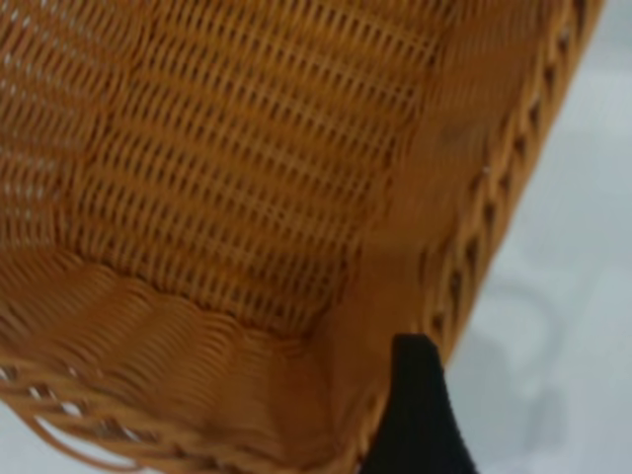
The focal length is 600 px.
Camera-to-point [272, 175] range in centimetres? 27.3 centimeters
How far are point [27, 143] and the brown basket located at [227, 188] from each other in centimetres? 8.2 centimeters
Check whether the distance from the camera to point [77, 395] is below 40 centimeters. yes
